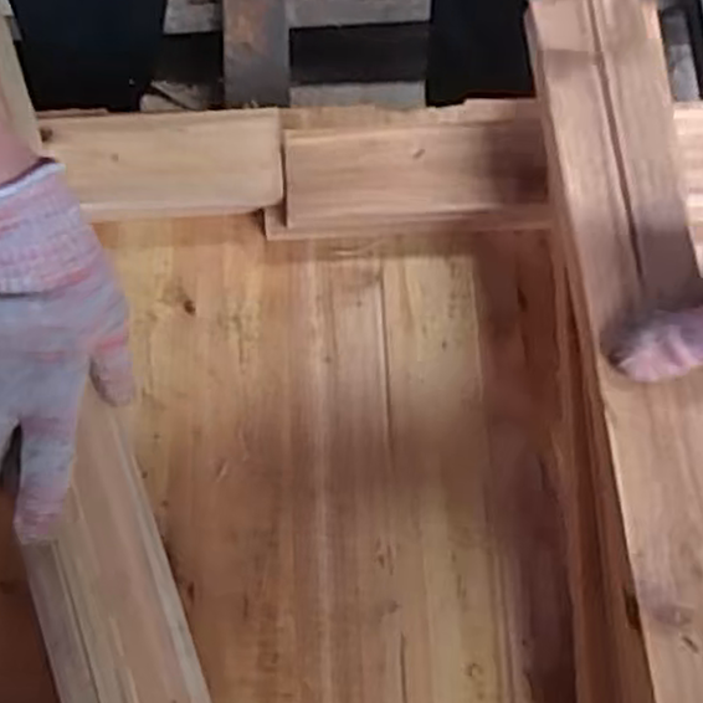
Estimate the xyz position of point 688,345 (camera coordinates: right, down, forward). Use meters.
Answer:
(0.162, -0.002, 0.437)

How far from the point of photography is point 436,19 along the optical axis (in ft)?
2.731

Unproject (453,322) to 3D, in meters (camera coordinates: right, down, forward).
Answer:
(0.065, -0.018, 0.573)

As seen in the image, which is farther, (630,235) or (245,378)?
(245,378)

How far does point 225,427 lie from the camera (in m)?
0.542

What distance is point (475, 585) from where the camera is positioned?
1.710 ft

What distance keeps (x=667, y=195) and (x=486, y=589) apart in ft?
0.804

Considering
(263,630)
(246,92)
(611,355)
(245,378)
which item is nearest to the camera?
(611,355)

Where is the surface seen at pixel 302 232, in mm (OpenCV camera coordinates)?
(-33, -75, 558)

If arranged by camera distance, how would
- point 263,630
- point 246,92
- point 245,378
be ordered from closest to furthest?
point 263,630
point 245,378
point 246,92

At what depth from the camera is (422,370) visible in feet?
1.843

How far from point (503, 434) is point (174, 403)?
20.9cm

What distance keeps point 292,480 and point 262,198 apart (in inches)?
7.14

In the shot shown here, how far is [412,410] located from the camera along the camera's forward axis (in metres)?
0.552

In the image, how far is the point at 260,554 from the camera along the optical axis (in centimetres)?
51.9

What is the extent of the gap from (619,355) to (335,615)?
219 mm

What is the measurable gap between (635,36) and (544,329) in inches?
6.93

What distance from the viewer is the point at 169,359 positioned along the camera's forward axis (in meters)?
0.556

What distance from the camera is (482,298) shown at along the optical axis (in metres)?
0.578

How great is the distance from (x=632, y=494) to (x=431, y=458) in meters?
0.141

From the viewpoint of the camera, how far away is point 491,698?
501 mm

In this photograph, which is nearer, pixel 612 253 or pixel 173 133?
pixel 612 253
